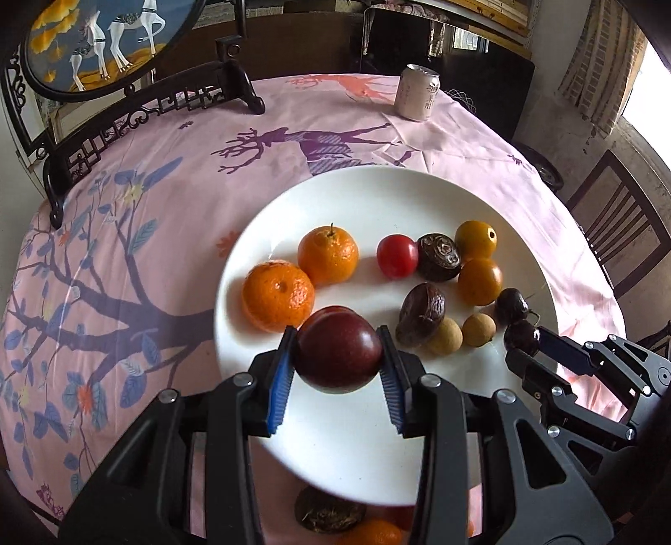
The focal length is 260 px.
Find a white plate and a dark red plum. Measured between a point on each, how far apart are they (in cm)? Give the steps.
White plate: at (378, 188), depth ≈ 22.1 cm
Dark red plum: at (337, 356), depth ≈ 9.2 cm
Offset across the image ≈ 10.9 cm
Depth offset = 22.1 - 9.2 = 12.9 cm
Total distance = √(offset across the image² + depth offset²) = √(10.9² + 12.9²) = 16.9 cm
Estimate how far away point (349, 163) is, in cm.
26.2
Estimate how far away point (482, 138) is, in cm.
34.6
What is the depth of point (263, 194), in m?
0.229
